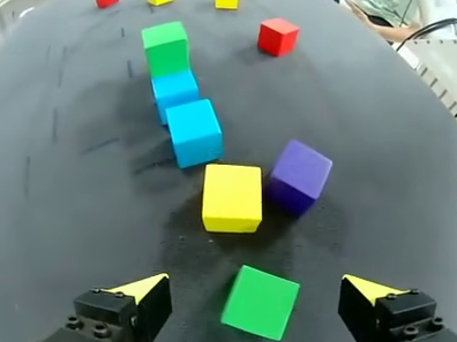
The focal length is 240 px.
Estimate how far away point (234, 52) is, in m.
0.223
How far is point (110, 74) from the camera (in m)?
0.192
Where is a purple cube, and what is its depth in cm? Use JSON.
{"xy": [300, 176], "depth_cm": 13.7}
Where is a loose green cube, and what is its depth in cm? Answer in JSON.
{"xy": [261, 303], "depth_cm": 10.6}
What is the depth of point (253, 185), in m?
0.130
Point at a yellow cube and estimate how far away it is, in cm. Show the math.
Position in the image: (233, 197)
Opposite edges: (202, 197), (260, 200)
Size in pixels = √((260 − 202)² + (200 − 197)²) = 58 px
Real size ≈ 3.1 cm
Distance = focal length × real size ÷ size in pixels = 240 × 3.1 ÷ 58 = 12.8 cm
